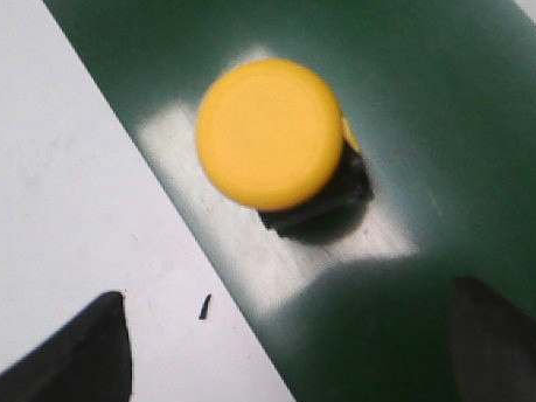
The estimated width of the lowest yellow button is 3.0 cm.
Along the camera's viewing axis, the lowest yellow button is 11.4 cm out.
